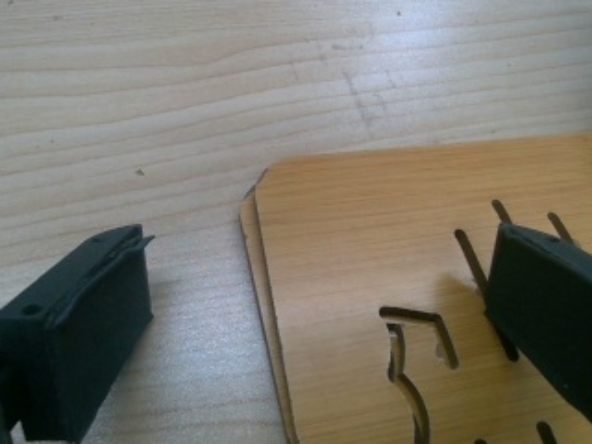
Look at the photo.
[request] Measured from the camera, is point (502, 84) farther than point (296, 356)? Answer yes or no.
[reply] Yes.
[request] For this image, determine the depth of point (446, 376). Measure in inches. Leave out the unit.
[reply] 3.6
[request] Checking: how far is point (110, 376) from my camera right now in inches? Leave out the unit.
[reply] 2.8
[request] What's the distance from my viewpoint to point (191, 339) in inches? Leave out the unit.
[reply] 3.9
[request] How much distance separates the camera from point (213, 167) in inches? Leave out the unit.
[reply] 4.9
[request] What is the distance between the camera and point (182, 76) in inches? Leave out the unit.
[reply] 5.5
